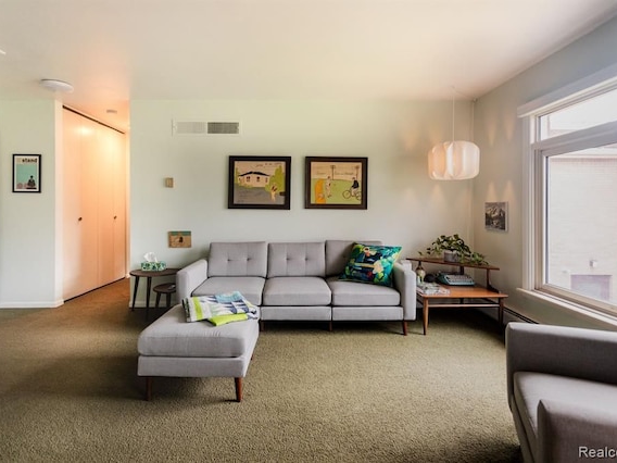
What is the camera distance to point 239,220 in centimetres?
389

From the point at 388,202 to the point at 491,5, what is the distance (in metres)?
2.16

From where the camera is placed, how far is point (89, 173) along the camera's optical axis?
4.38 m

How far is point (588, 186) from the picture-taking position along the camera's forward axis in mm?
2587

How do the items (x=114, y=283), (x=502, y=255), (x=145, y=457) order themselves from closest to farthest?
(x=145, y=457)
(x=502, y=255)
(x=114, y=283)

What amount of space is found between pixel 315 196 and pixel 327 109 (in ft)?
3.48

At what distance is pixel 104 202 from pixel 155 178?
1.54 metres

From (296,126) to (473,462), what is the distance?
11.3ft

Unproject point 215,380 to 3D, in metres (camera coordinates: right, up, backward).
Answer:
(-0.64, -1.02, -2.17)

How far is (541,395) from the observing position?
1.32 metres

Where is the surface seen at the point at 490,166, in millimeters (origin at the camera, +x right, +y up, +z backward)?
(2033, 725, -3651)

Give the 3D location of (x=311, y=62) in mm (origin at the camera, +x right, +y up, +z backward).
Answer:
(21, 1511, -2869)

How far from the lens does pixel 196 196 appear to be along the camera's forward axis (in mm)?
3857

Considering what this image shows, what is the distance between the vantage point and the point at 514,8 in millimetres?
2138

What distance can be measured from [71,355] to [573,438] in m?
3.11

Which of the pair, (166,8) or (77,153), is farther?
(77,153)

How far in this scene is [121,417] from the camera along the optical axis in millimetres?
1765

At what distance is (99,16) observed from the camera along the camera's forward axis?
2153 mm

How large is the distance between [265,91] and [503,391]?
346 centimetres

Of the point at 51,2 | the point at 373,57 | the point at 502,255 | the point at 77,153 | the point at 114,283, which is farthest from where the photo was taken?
the point at 114,283

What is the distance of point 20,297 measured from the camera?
12.2ft

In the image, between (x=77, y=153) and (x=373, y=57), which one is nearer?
(x=373, y=57)

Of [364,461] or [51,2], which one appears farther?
[51,2]
